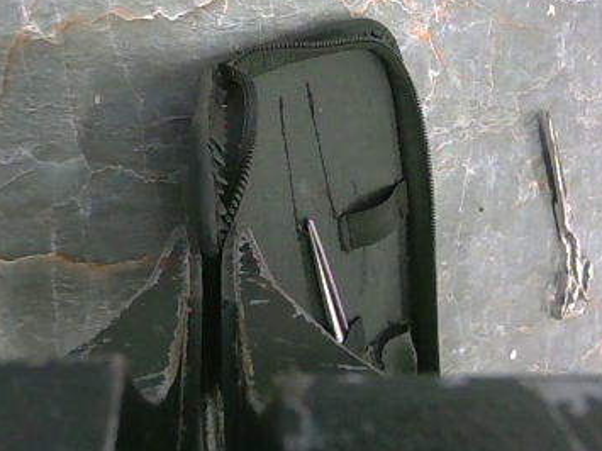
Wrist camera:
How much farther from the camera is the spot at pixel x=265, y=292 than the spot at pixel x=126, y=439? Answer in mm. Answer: 66 millimetres
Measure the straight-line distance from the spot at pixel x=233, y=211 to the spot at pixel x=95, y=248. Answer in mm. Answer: 44 millimetres
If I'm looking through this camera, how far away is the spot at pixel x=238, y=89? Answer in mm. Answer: 214 millimetres
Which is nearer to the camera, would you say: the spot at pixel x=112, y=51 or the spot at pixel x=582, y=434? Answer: the spot at pixel x=582, y=434
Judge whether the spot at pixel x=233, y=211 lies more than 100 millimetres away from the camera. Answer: yes
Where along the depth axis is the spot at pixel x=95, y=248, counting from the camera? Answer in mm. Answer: 191 millimetres
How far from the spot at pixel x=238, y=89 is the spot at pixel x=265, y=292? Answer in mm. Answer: 122 millimetres
